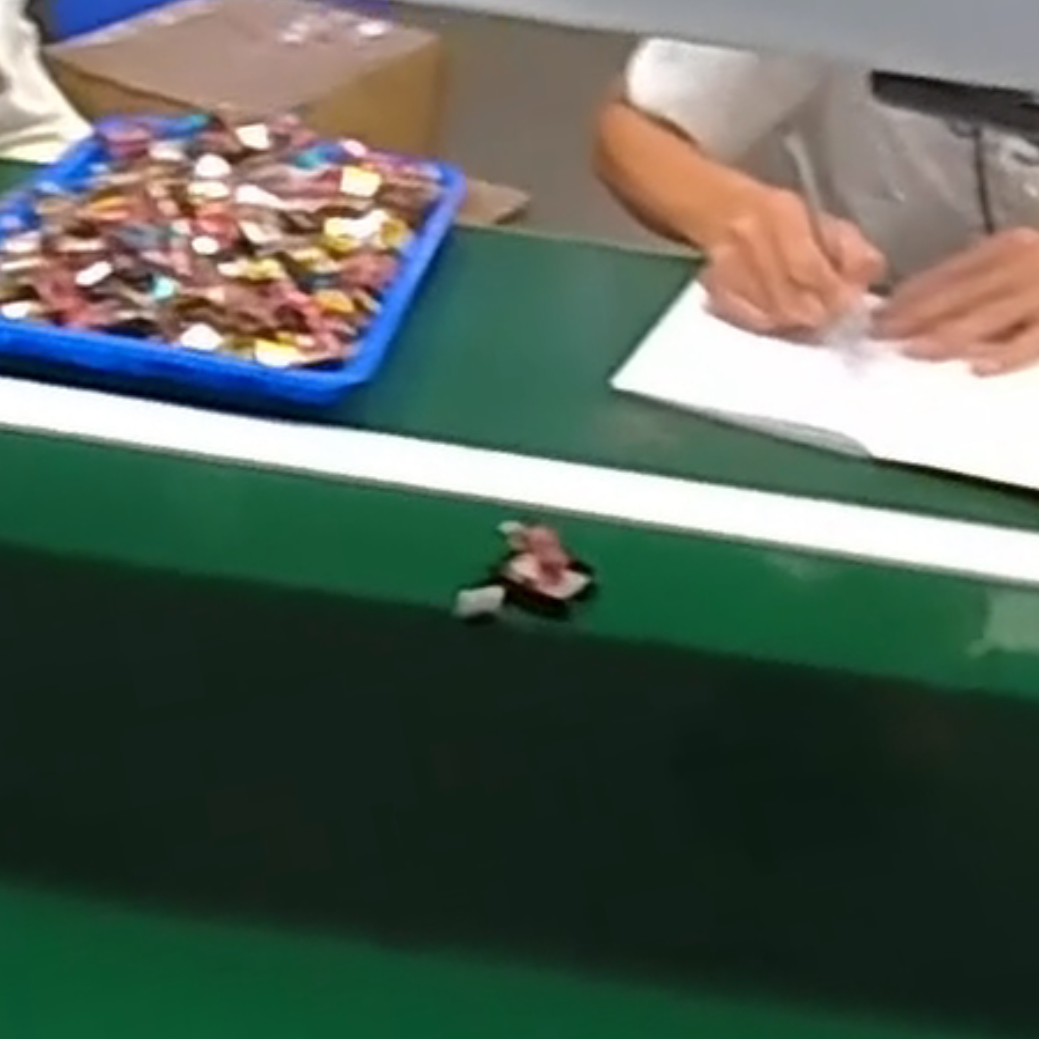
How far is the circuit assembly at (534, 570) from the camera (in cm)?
82.0
